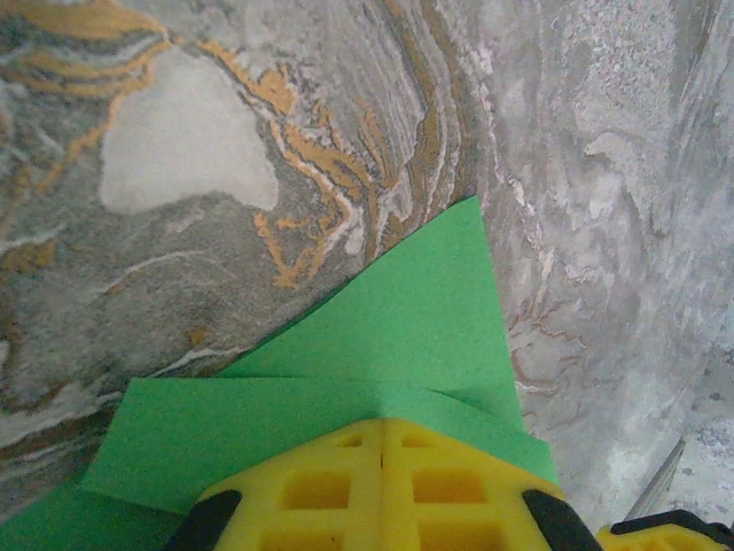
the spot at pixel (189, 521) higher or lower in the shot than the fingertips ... Lower
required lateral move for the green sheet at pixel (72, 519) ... Left
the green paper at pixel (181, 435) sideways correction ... 26 mm to the left
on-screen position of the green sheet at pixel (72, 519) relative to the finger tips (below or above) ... Below
